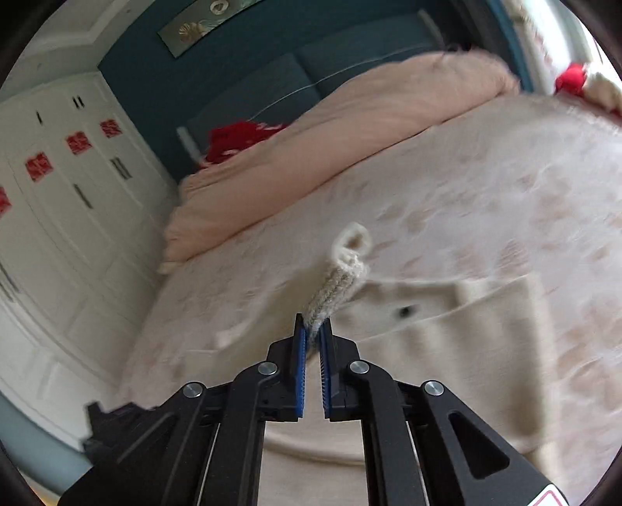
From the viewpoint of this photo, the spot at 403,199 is 421 mm away.
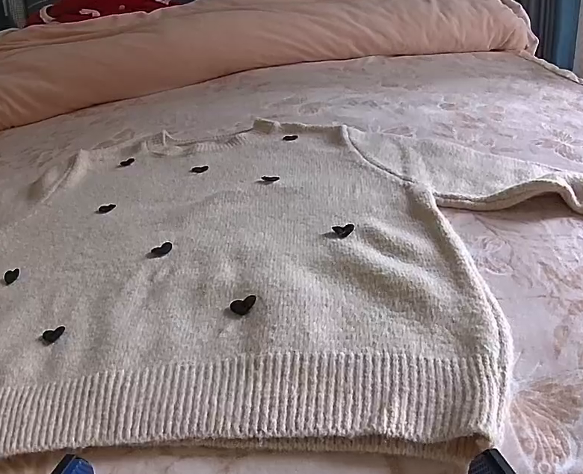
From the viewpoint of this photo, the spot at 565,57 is 1665 mm away.
